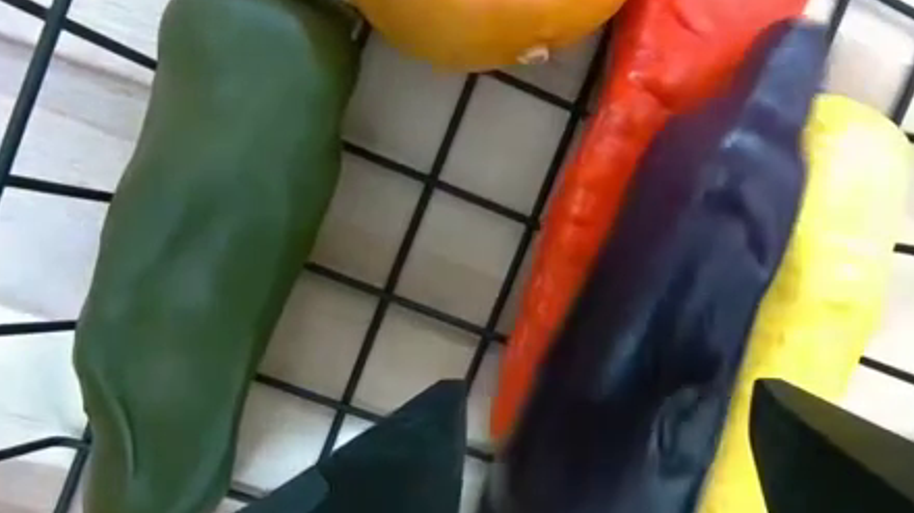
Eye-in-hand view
Operator: Please identify which of the purple eggplant at (669, 347) and the green pepper at (212, 244) is closest to the gripper fingertips.
Robot: purple eggplant
